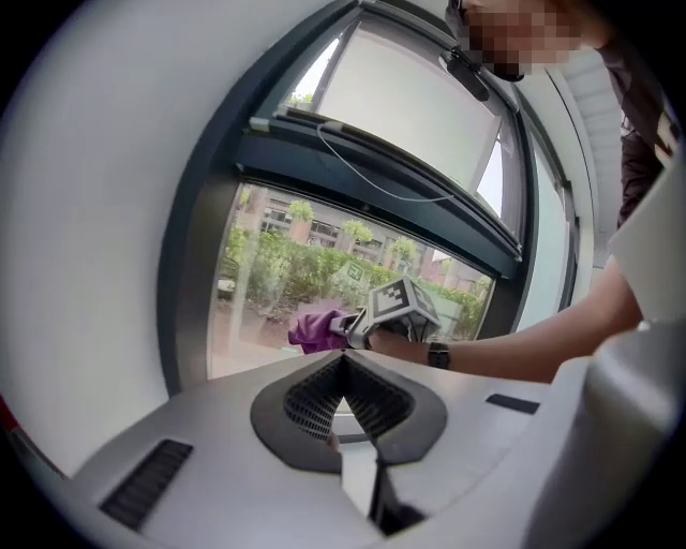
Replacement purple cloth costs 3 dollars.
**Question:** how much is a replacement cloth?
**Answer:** A replacement cloth costs 3 dollars.

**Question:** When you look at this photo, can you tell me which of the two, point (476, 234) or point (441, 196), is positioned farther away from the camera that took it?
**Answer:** point (476, 234)

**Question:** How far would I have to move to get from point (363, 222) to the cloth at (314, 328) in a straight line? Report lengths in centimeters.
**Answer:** around 25.0 cm

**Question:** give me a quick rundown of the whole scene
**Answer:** A person is reaching in from the right, with a purple cloth held up near a dark-framed window. Green plants and a building are visible outside. A grey device with black ridged fingers fills the bottom of the view.

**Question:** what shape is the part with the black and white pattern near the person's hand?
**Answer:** It's a blocky shape with several flat faces.

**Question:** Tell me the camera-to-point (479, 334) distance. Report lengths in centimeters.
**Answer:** around 48.8 cm

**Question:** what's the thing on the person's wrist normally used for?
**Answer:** It looks like a watch, which is normally used for telling the time.

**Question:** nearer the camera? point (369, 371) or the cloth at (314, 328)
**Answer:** point (369, 371)

